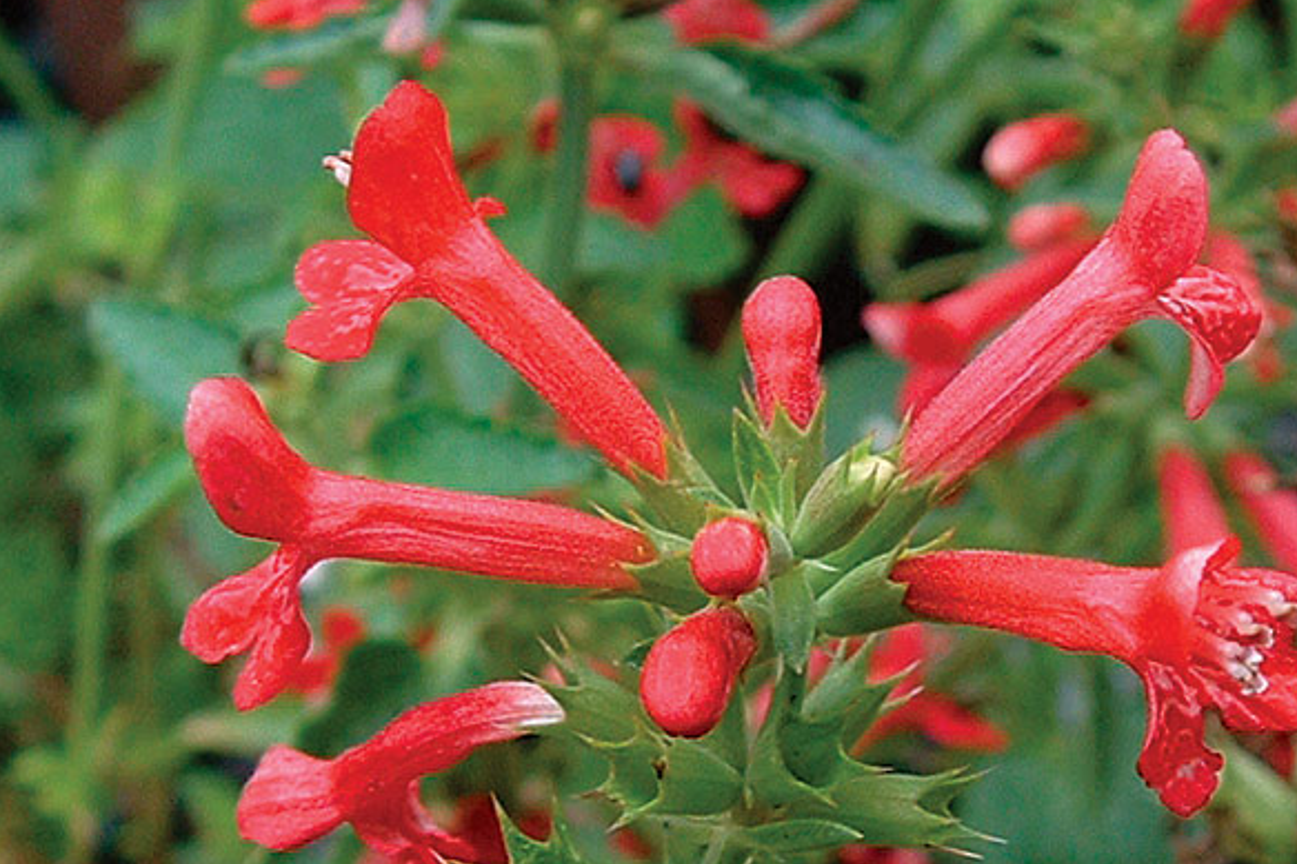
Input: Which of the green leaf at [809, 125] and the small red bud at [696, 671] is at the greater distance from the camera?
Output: green leaf
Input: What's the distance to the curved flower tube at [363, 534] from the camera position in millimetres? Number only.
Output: 172
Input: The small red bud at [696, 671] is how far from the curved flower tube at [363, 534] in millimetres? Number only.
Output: 29
